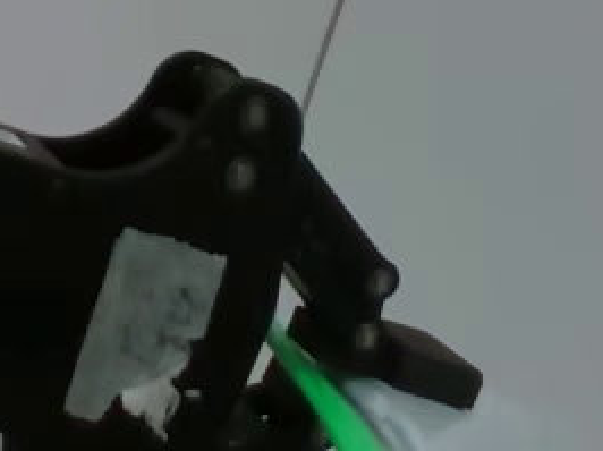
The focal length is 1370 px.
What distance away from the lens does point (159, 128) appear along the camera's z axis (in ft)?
0.699

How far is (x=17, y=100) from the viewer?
745 mm

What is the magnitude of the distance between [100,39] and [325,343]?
0.481 meters

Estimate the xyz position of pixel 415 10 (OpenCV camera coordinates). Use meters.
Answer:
(0.044, -0.083, 0.530)

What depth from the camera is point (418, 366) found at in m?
0.233

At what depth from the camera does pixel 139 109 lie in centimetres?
22.0

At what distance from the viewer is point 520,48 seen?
0.495 m

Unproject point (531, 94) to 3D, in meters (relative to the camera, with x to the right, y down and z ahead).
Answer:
(0.080, -0.046, 0.490)

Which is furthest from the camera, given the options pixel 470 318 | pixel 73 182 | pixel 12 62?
pixel 12 62

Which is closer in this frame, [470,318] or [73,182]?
[73,182]

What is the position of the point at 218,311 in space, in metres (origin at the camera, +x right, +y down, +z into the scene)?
(-0.013, 0.013, 0.213)

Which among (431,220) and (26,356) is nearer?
(26,356)

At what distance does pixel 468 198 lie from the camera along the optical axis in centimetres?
50.9

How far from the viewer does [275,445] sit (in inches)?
8.99

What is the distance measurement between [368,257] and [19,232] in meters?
0.060

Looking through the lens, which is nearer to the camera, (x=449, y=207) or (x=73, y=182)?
(x=73, y=182)

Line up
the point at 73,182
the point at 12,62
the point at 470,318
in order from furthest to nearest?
the point at 12,62 > the point at 470,318 > the point at 73,182

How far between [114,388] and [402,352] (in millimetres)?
51

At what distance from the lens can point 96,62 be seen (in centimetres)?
68.9

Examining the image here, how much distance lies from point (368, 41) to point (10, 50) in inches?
10.99

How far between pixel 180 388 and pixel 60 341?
0.074 ft

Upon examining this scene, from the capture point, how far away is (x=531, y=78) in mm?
490
